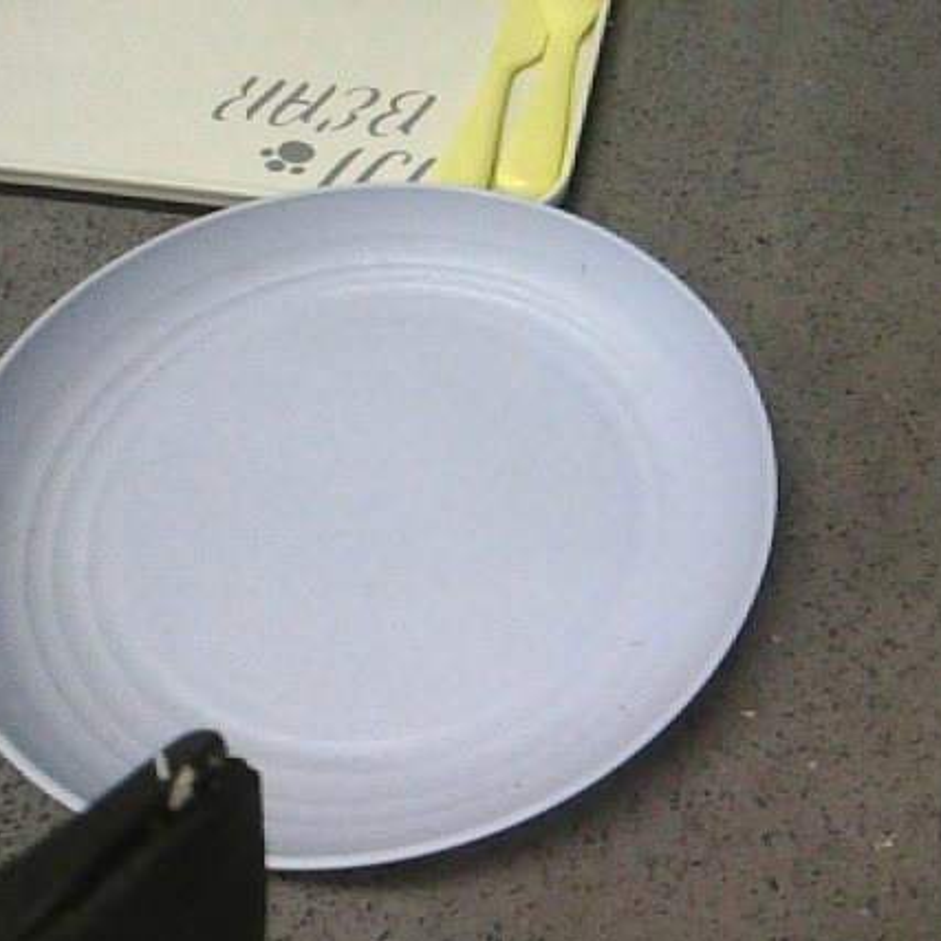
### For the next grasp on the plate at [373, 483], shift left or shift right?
left

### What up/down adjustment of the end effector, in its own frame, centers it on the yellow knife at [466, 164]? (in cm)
up 4.7 cm

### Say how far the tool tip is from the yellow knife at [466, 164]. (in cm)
33.3 cm

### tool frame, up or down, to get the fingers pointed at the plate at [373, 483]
down

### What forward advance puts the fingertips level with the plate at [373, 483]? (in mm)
212 mm

